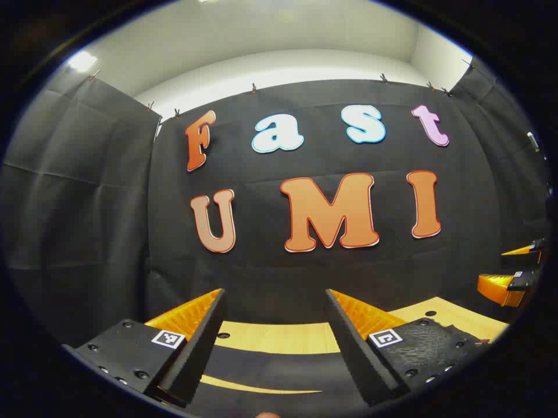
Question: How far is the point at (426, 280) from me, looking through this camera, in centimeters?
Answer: Approximately 43.8 cm.

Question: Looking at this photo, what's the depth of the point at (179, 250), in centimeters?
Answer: 63.9 cm, roughly.

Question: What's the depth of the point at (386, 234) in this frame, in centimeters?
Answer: About 47.6 cm.

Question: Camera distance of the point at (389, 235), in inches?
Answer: Somewhere near 18.7 in.

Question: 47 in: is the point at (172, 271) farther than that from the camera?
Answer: no

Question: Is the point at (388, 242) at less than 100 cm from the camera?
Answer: yes

